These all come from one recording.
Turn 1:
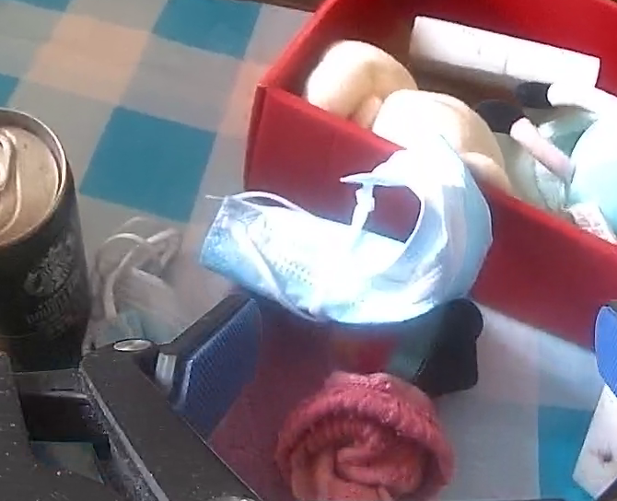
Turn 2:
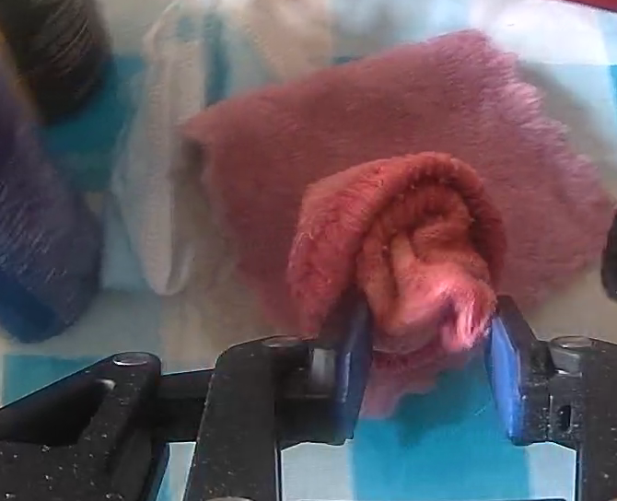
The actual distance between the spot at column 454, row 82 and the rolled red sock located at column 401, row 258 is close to 0.107m.
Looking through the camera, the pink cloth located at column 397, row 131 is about 0.221m away.
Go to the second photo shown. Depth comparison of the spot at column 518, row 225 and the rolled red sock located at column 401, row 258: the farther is the spot at column 518, row 225.
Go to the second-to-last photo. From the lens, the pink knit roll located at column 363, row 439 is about 0.220m away.
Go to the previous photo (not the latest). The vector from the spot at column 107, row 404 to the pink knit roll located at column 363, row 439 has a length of 0.145m.
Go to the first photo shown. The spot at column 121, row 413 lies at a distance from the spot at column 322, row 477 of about 0.147m.
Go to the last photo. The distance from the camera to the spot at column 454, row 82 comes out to 0.229m.
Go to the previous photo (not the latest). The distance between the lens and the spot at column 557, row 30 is 0.372m.
